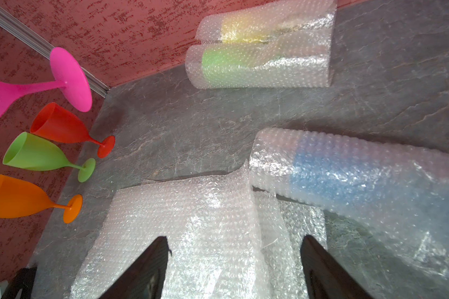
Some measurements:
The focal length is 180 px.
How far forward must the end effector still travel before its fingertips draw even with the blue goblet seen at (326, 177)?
Around 11.1 centimeters forward.

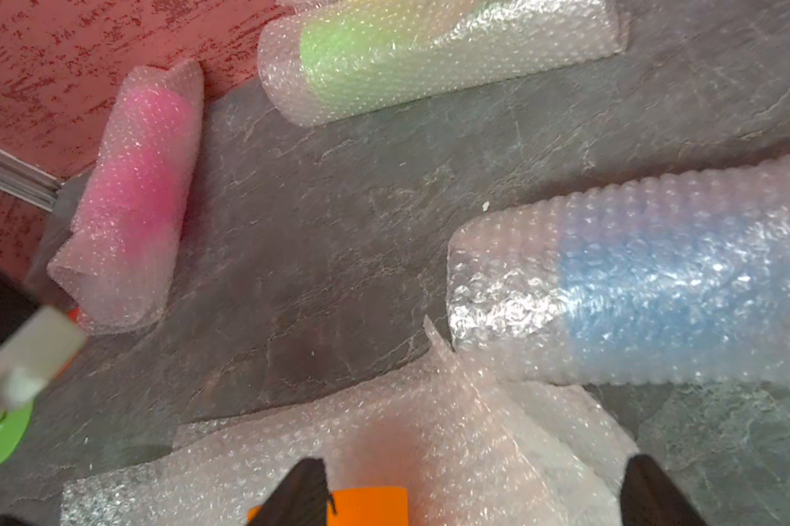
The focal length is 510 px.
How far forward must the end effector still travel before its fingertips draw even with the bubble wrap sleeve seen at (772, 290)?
Around 10.9 centimeters forward.

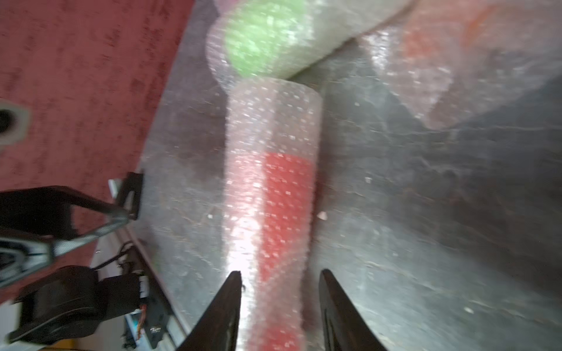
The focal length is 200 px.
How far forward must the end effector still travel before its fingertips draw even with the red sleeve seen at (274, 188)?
Around 8.9 centimeters forward.

